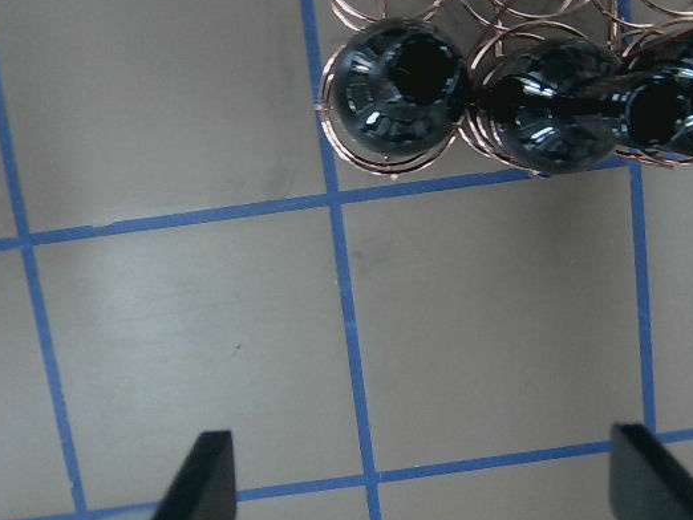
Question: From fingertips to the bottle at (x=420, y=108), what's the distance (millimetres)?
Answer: 179 mm.

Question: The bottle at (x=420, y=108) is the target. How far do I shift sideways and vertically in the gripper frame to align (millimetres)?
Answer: 11 mm right, 93 mm up.

